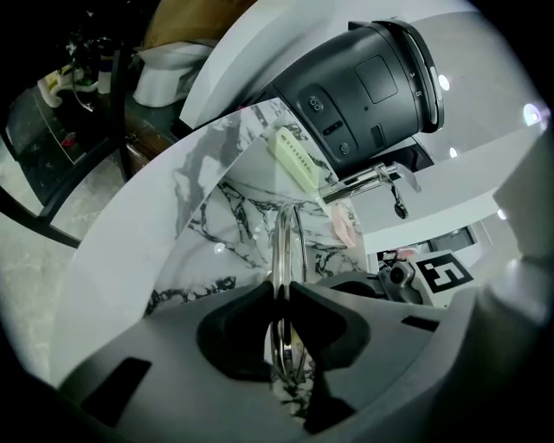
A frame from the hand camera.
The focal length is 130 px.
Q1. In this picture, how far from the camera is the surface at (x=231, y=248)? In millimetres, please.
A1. around 233mm

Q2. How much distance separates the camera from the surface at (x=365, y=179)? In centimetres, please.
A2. around 22.8cm

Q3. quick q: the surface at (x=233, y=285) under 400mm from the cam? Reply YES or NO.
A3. YES

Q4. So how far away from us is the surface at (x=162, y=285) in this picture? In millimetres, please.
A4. around 131mm

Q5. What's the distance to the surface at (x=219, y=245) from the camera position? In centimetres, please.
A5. around 21.7cm

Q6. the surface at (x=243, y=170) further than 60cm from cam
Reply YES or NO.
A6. NO

